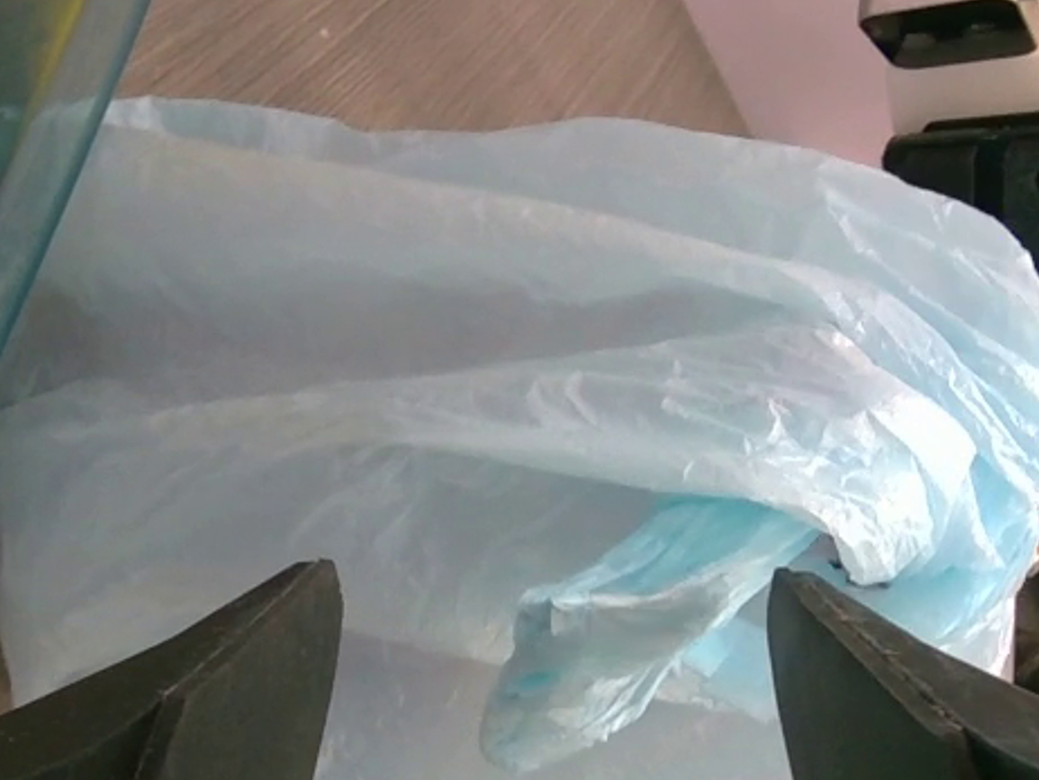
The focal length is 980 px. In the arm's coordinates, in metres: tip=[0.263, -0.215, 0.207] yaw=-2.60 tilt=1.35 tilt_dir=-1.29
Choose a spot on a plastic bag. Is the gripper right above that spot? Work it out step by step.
Plastic bag: pixel (570, 367)
Spot straight below the gripper: (23, 687)
Offset right in the picture ≈ 0.012 m
Offset up in the picture ≈ 0.042 m
Picture right, in the arm's axes = (cos(yaw), sin(yaw)) = (cos(-2.60), sin(-2.60)) = (-0.857, -0.516)
Picture up, in the arm's axes = (-sin(yaw), cos(yaw)) = (0.516, -0.857)
Move = offset right * picture right + offset up * picture up = 0.012 * (-0.857, -0.516) + 0.042 * (0.516, -0.857) = (0.011, -0.042) m
Target = tip + move = (0.263, -0.215) + (0.011, -0.042) = (0.274, -0.257) m
Distance to move = sqrt(0.011^2 + (-0.042)^2) = 0.043 m
Lined up (within 0.02 m)? 0.043 >= 0.02, so no
